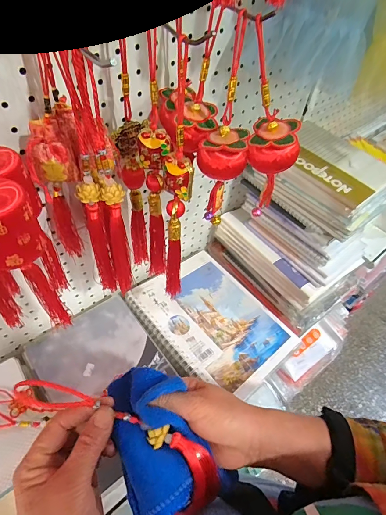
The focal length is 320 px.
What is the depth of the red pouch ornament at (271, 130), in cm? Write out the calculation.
Edges: (262, 19), (252, 216)
Actual size ≈ 20.7 cm
Apparent size = sqrt((262 - 252)^2 + (216 - 19)^2) = 197 px
Distance from the camera = focal length * actual size / apparent size = 320 * 20.7 / 197 = 33.6 cm
